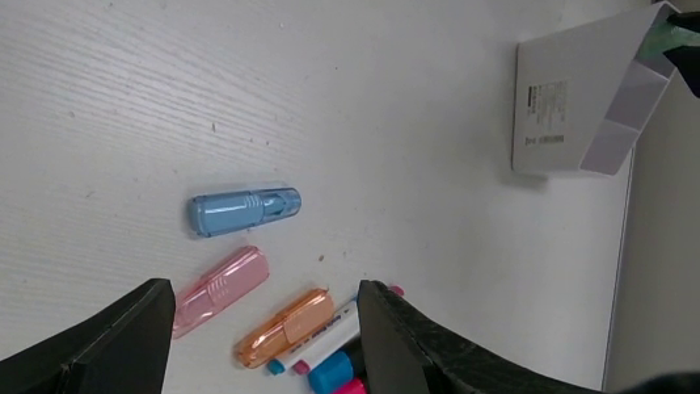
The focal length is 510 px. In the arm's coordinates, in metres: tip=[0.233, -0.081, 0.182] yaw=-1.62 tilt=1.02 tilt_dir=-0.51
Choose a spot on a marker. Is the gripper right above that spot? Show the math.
Marker: at (308, 313)
Going straight down, the gripper lands at: (91, 257)
Offset right in the image: about 0.154 m
Offset up in the image: about -0.048 m
Image right, in the arm's axes = (cos(yaw), sin(yaw)) = (cos(-1.62), sin(-1.62)) = (-0.049, -0.999)
Image up, in the arm's axes = (-sin(yaw), cos(yaw)) = (0.999, -0.049)
Move = offset right * image right + offset up * image up = 0.154 * (-0.049, -0.999) + (-0.048) * (0.999, -0.049) = (-0.055, -0.151) m
Goal = tip + move = (0.233, -0.081) + (-0.055, -0.151) = (0.178, -0.232) m
Length of the move = sqrt((-0.055)^2 + (-0.151)^2) = 0.161 m
Lined up (within 0.02 m)? 0.161 >= 0.02, so no
